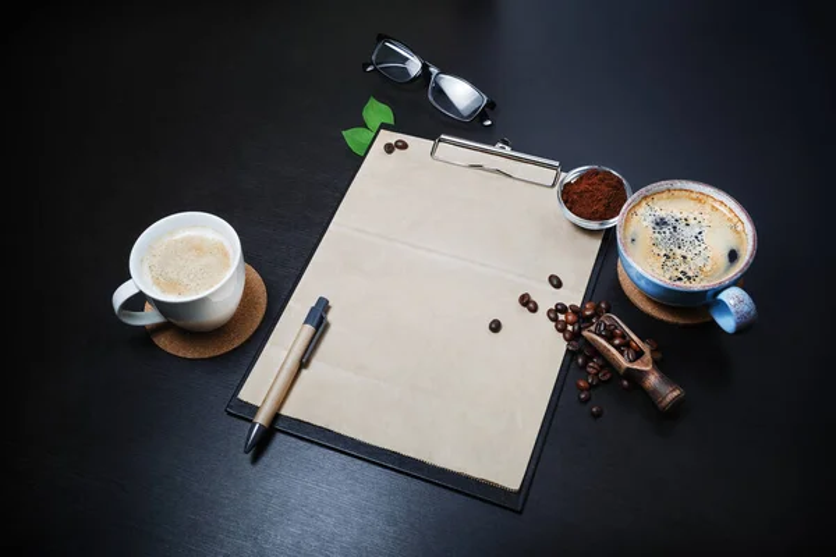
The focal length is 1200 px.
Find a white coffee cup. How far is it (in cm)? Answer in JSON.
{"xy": [183, 307], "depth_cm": 92.3}
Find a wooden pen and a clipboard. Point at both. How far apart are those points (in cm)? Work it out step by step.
Wooden pen: at (287, 372), depth ≈ 94.2 cm
Clipboard: at (559, 364), depth ≈ 95.4 cm
Difference across the image ≈ 21.5 cm
Depth difference = 95.4 − 94.2 = 1.2 cm
Distance = √(difference across the image² + depth difference²) = √(21.5² + 1.2²) = 21.5 cm
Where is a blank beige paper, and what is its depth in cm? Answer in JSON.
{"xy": [434, 312], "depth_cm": 98.6}
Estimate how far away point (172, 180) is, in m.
1.098
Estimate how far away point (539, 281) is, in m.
1.001
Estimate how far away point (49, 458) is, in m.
0.930
